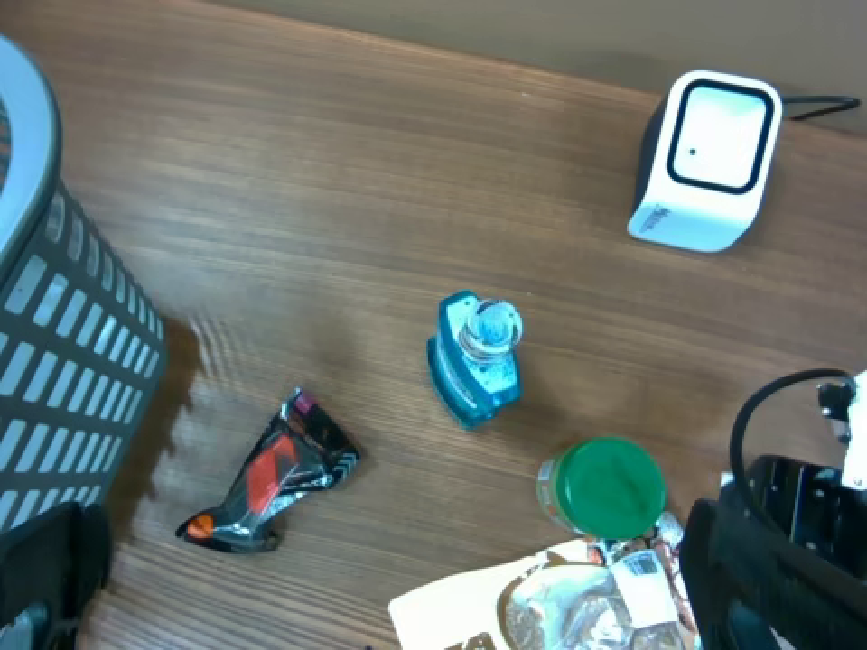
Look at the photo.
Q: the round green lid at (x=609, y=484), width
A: 2.8 inches
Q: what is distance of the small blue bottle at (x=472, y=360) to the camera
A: 13.4 inches
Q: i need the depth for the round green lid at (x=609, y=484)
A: 15.1 inches
